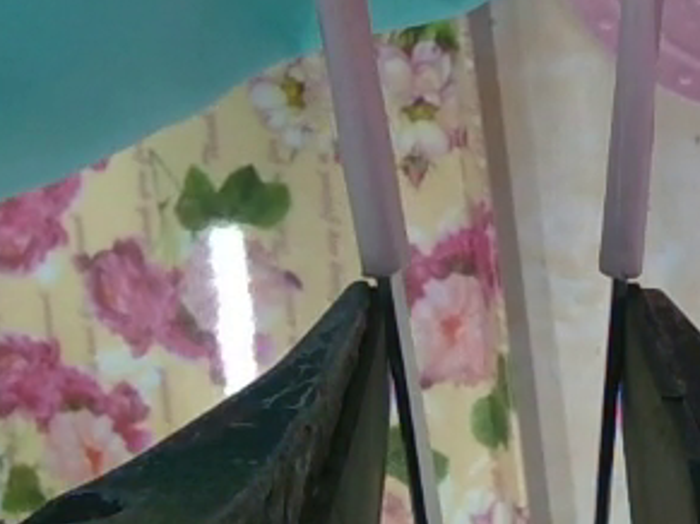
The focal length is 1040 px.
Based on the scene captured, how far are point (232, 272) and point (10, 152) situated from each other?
0.486 ft

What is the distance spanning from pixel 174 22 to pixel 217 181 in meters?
0.11

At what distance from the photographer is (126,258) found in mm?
335

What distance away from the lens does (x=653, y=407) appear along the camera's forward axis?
0.350ft

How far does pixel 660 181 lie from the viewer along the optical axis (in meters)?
0.28

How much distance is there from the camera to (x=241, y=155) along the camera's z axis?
31.6cm

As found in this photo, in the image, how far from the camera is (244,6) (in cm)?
23.7

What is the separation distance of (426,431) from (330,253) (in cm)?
5.8

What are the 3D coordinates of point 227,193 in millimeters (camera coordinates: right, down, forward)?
(-35, -21, 319)

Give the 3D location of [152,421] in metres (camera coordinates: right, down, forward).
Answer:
(-0.058, 0.048, 0.341)

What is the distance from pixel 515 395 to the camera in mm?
299

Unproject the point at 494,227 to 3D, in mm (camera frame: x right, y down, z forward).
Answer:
(41, -10, 291)

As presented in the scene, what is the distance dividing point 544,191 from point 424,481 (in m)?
0.09

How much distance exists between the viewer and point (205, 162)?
0.32 metres

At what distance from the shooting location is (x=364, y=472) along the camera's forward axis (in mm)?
113

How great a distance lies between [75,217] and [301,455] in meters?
0.26

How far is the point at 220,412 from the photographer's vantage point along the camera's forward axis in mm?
102
